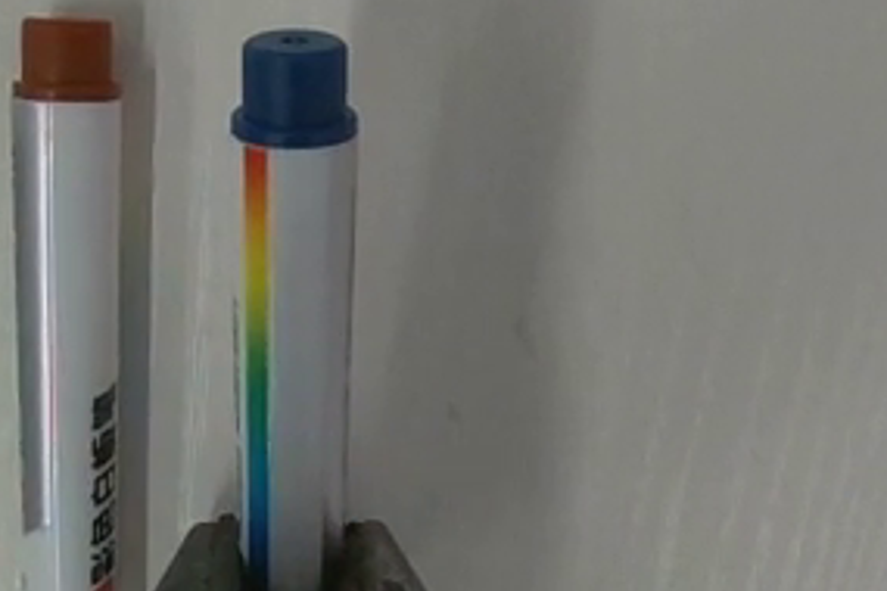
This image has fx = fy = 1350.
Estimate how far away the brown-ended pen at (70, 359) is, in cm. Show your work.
Physical span: about 1.0 cm
Endpoints: (20, 361), (119, 359)
Span in the image = sqrt((119 - 20)^2 + (361 - 359)^2) = 99 px
Distance from the camera = focal length * physical span / span in the image = 1350 * 1.0 / 99 = 13.6 cm
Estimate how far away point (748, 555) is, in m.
0.157
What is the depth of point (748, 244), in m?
0.146
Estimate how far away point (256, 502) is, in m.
0.131
